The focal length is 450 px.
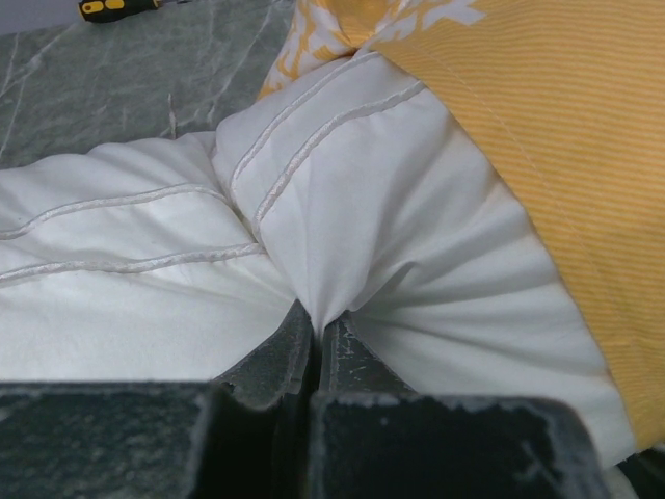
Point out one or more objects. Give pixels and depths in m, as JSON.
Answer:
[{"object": "white pillow", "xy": [113, 301], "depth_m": 0.162}, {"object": "pillowcase", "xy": [633, 187], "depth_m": 0.136}]

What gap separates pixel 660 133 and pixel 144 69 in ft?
1.695

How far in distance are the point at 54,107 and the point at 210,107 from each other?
0.174 m

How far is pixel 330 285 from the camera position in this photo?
0.414 feet

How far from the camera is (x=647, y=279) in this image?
13.9cm

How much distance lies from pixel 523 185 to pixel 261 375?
0.100 meters

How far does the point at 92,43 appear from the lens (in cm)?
52.1

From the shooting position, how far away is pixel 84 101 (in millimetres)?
503

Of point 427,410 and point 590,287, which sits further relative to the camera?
point 590,287

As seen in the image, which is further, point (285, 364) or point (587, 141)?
point (587, 141)

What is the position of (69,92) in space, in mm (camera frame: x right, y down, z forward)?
(-295, -176, 507)

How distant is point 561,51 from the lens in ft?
0.475

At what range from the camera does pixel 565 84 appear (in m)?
0.141

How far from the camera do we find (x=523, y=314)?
5.72 inches

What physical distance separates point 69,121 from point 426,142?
49.4 centimetres

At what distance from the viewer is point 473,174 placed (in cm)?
13.8

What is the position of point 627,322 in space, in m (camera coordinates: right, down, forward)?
(0.097, 0.024, 0.143)

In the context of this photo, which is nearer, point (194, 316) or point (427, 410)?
point (427, 410)
